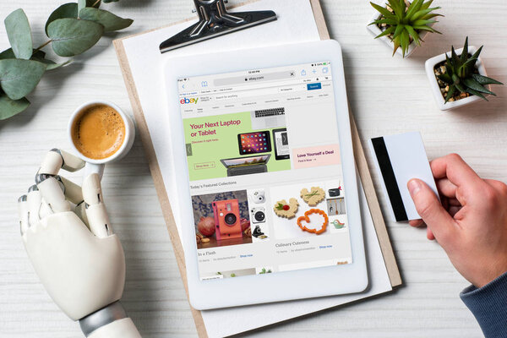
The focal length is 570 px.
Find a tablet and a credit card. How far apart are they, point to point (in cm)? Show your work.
Tablet: pixel (264, 185), depth ≈ 52.7 cm
Credit card: pixel (401, 171), depth ≈ 52.7 cm
Difference in the image plane ≈ 12.7 cm
Depth difference = 52.7 − 52.7 = 0.0 cm
Straight-line distance = √(difference in the image plane² + depth difference²) = √(12.7² + 0.0²) = 12.7 cm
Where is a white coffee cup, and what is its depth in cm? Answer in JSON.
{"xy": [114, 156], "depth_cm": 50.2}
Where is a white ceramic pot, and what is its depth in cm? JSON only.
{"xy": [389, 40], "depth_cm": 53.1}
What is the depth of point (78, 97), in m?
0.548
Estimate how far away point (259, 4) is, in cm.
54.3
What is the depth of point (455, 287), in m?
0.538
